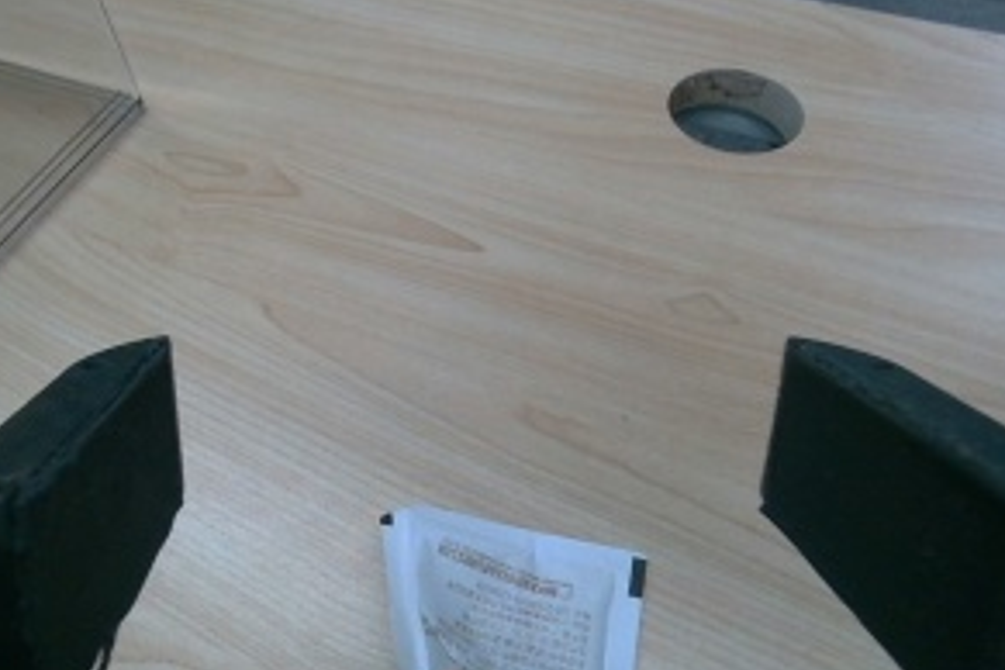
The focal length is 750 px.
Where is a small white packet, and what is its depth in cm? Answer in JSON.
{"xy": [516, 599], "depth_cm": 18.3}
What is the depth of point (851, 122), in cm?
27.7
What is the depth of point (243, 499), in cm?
20.8
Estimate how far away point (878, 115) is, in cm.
27.8
